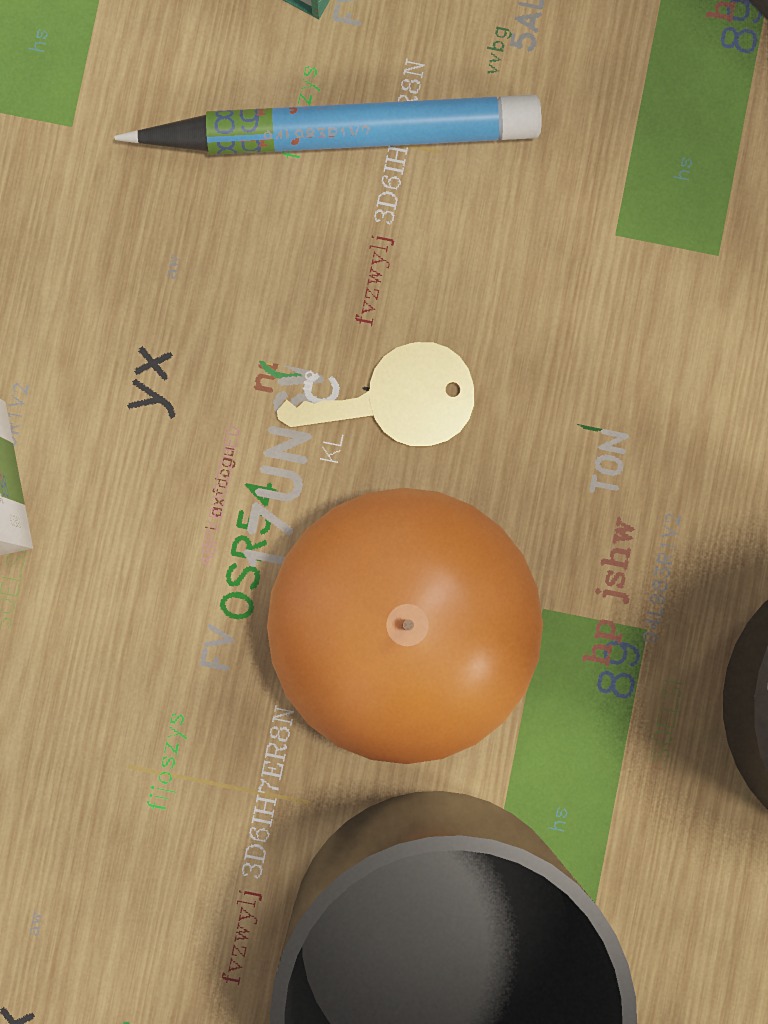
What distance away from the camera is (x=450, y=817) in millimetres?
415

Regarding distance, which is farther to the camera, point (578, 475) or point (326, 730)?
point (578, 475)

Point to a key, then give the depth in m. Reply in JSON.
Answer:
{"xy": [402, 397], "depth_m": 0.486}

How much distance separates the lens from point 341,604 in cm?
42.6

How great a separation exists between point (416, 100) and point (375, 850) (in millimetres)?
212

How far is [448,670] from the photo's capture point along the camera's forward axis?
0.425 metres

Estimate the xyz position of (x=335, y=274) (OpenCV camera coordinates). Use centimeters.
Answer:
(-1.3, -6.3, 49.1)

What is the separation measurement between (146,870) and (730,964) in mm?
154

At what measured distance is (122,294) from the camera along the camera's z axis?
0.490 meters

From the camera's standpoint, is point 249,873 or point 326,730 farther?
point 249,873

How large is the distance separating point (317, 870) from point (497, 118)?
19.9 centimetres

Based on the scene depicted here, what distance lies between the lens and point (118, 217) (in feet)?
1.612

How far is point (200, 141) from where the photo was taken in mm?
484

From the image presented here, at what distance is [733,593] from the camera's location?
48.7cm

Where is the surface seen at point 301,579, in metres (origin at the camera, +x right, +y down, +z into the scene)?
(-0.019, 0.016, 0.435)

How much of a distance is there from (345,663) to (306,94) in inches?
6.39

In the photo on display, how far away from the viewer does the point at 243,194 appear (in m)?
0.492
